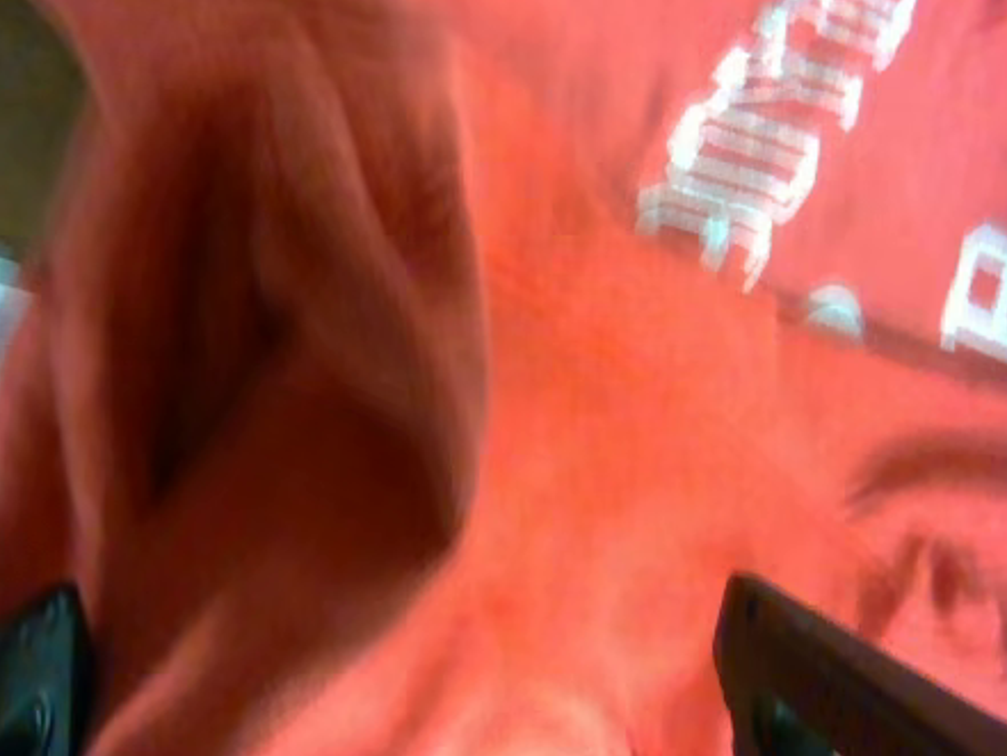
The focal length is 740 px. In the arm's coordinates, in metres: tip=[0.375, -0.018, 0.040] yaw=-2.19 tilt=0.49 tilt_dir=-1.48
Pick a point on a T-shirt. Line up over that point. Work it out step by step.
T-shirt: pixel (581, 272)
Spot straight below the gripper: (302, 494)
Error right in the picture ~ 0.062 m
Error up in the picture ~ 0.043 m
Picture right, in the arm's axes = (cos(yaw), sin(yaw)) = (cos(-2.19), sin(-2.19)) = (-0.580, -0.814)
Picture up, in the arm's axes = (-sin(yaw), cos(yaw)) = (0.814, -0.580)
Move = error right * picture right + error up * picture up = 0.062 * (-0.580, -0.814) + 0.043 * (0.814, -0.580) = (-0.001, -0.075) m
Target = tip + move = (0.375, -0.018) + (-0.001, -0.075) = (0.374, -0.093) m
Length of the move = sqrt((-0.001)**2 + (-0.075)**2) = 0.075 m
Lined up before moving (within 0.02 m)? 0.075 >= 0.02, so no
